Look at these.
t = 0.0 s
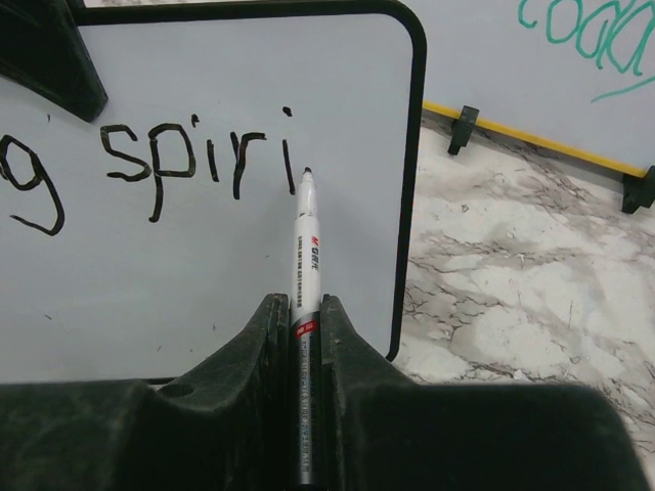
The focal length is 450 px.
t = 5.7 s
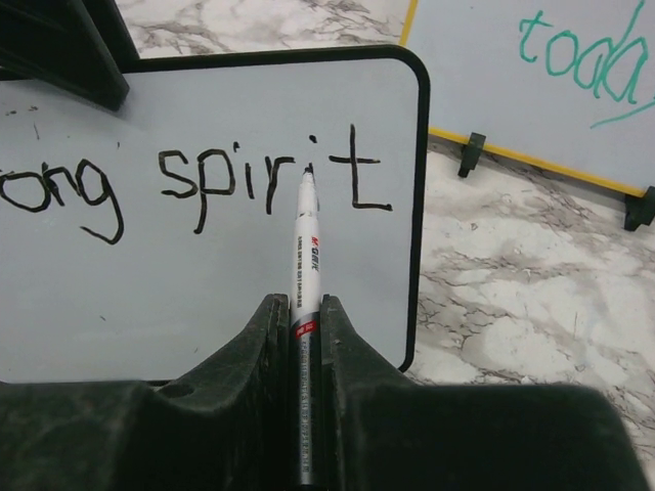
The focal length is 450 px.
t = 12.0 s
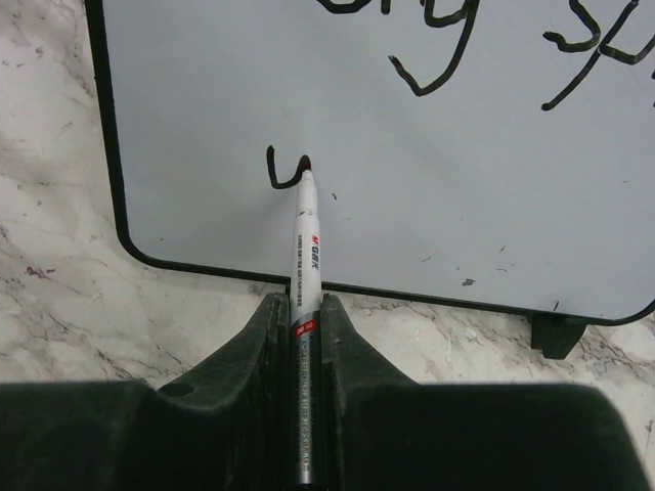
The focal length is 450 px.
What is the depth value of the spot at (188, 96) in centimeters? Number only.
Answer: 16.9
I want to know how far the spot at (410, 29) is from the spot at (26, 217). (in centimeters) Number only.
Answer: 22.3
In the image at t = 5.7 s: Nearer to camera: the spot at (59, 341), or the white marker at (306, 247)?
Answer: white marker at (306, 247)
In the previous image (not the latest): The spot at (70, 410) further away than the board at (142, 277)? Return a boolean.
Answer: false
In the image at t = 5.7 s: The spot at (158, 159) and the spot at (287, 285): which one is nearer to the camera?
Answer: spot at (158, 159)
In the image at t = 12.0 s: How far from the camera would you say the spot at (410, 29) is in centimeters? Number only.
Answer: 15.5
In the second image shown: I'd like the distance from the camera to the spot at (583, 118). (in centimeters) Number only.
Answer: 36.4
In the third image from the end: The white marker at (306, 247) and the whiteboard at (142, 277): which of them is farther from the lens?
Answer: whiteboard
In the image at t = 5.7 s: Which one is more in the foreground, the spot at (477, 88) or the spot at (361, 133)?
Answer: spot at (361, 133)
